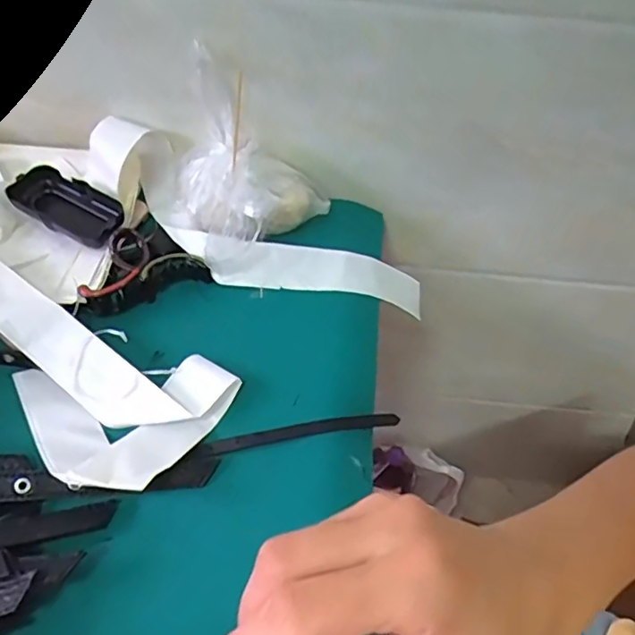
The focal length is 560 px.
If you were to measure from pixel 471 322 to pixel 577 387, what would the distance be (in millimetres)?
255

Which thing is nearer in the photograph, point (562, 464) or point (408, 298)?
point (408, 298)

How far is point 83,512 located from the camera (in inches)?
14.72

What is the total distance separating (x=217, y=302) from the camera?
509mm

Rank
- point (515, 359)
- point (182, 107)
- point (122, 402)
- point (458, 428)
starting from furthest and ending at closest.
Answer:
1. point (458, 428)
2. point (515, 359)
3. point (182, 107)
4. point (122, 402)

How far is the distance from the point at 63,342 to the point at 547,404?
0.79 metres

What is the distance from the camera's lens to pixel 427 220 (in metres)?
0.64

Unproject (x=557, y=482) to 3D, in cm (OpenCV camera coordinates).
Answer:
(50.1, 34.4, 116.3)

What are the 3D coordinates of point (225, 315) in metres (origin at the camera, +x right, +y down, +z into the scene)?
(-0.082, -0.002, 0.500)

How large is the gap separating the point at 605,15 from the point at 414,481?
2.669ft

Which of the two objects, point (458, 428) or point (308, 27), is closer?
point (308, 27)

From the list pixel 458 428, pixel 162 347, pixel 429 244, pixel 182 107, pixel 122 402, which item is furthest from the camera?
pixel 458 428

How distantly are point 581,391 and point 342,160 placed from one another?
59.3cm

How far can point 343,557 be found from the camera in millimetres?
180

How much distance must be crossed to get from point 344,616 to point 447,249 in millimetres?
549

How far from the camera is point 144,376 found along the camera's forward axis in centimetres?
42.4

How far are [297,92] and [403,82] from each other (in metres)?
0.10

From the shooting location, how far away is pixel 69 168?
1.862 feet

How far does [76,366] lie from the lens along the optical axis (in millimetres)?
435

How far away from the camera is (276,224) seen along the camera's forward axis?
0.55 meters

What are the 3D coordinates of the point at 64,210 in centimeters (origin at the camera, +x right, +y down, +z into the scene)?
(-24.9, -10.5, 54.9)

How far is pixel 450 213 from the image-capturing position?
24.23 inches
